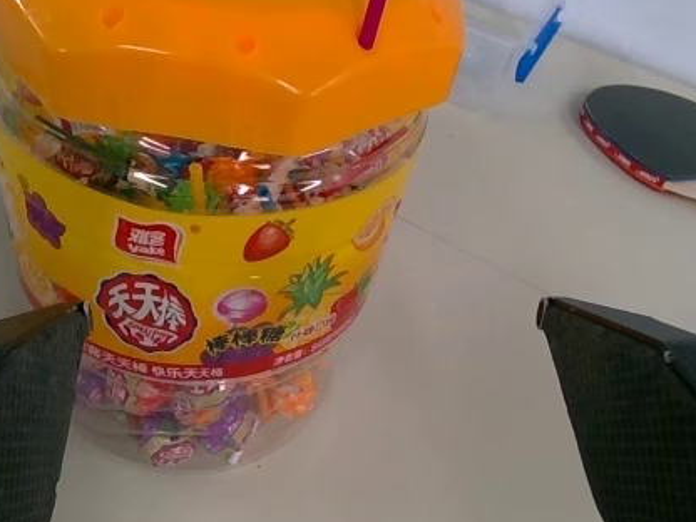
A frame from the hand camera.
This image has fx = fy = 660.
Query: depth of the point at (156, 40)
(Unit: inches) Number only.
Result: 5.2
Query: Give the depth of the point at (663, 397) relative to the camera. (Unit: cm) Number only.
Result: 7.5
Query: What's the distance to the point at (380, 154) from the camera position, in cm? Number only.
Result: 18.1
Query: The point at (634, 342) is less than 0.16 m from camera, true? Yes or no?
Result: Yes.
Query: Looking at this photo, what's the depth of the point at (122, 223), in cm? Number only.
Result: 16.4
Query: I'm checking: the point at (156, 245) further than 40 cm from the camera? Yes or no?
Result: No.
